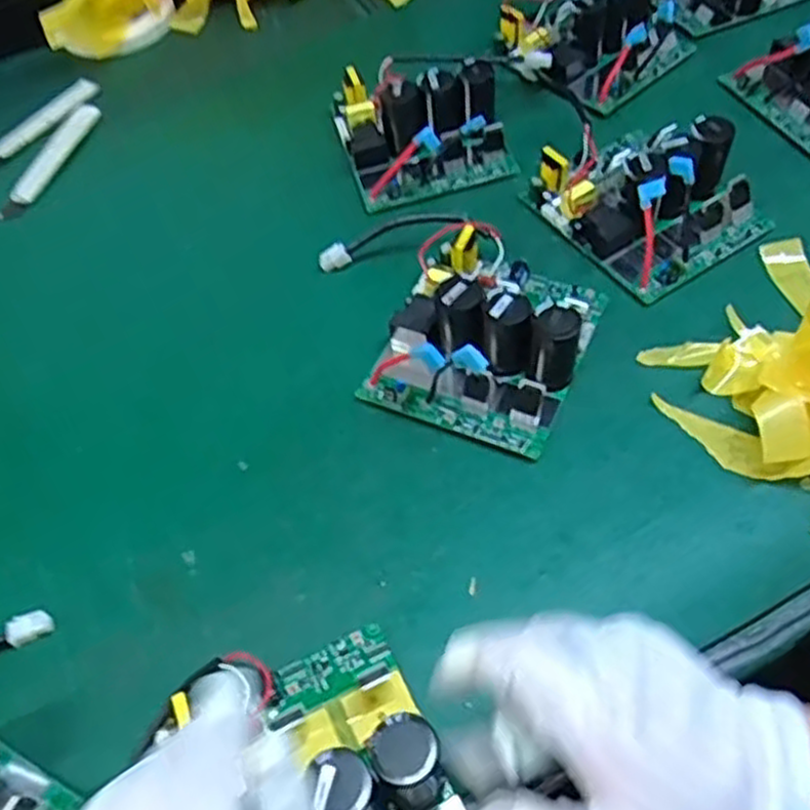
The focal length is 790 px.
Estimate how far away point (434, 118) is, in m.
0.589
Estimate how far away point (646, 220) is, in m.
0.521
